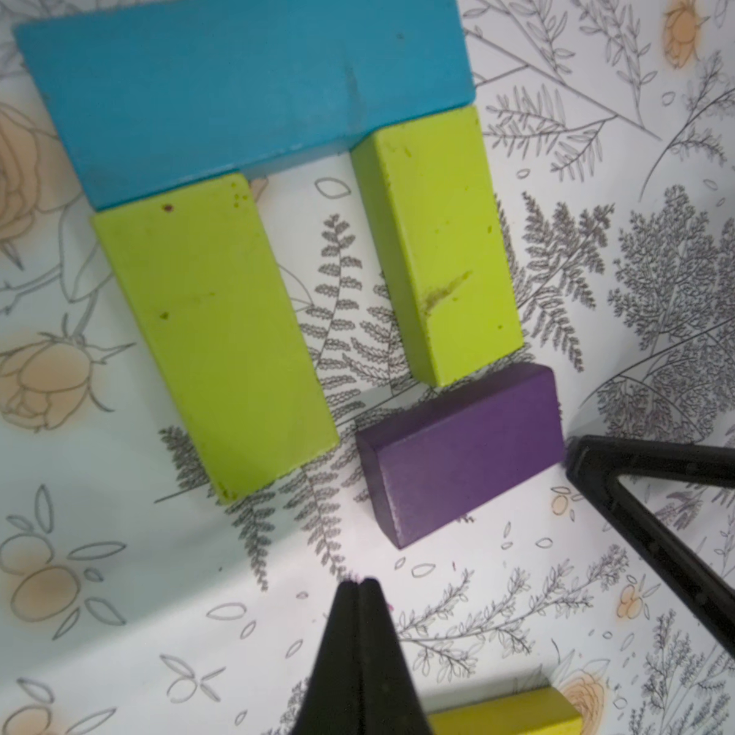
What distance along the pointing axis separates the jaws from the teal block at <241, 96>?
a: 33 millimeters
b: 69 millimeters
a
Report the distance the purple block at <462, 454> lies ahead of the fingertips along the gripper's heading.
a: 6 millimeters
b: 3 millimeters
c: 13 millimeters
d: 28 millimeters
d
Move the jaws to point at the teal block at <241, 96>: how far each way?
a: right: 22 millimeters, then up: 96 millimeters
b: left: 22 millimeters, then up: 96 millimeters
c: right: 22 millimeters, then down: 96 millimeters
d: left: 22 millimeters, then down: 96 millimeters
b
How far is the purple block at <462, 454> displaced sideways from the gripper fingers?
a: left: 30 millimeters
b: right: 30 millimeters
b
To aim at the purple block at <462, 454>, must I shift up or down in what my camera sees?
a: up
b: down
a
